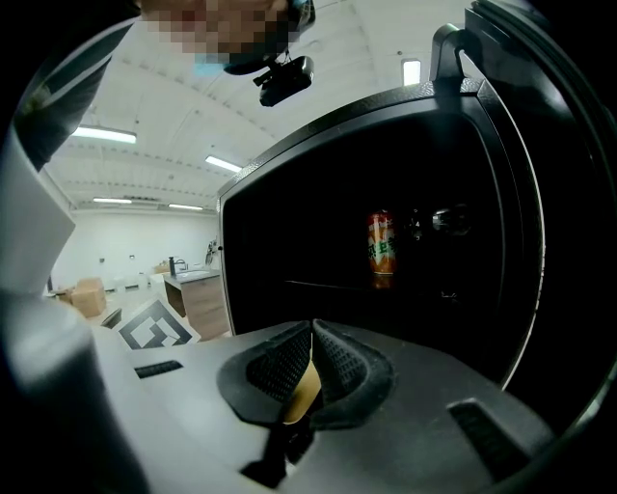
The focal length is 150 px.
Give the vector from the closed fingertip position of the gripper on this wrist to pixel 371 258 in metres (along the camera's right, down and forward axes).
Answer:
(0.117, -0.033, 0.145)

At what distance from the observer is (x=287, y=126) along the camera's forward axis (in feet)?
7.018

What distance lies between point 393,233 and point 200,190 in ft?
18.620

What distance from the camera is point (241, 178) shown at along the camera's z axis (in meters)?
0.196

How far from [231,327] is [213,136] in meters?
3.254

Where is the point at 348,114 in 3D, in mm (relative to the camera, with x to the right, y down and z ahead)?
(32, -115, 98)

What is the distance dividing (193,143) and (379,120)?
3.564 metres

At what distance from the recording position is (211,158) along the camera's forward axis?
2.203 metres

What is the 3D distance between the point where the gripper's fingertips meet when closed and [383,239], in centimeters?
19.1

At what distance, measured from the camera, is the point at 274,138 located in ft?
7.871

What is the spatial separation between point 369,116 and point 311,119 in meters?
2.817

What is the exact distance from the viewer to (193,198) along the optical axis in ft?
14.086

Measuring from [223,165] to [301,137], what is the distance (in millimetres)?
3328

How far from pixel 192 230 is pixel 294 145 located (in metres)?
6.507

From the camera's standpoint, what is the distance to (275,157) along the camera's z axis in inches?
5.99

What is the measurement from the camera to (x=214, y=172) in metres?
3.167

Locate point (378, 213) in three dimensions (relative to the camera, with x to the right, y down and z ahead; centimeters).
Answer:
(11.7, -5.8, 23.7)

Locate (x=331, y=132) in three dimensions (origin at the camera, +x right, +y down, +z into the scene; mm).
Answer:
(18, -103, 110)

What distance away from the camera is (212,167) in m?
2.946

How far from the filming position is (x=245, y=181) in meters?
0.190
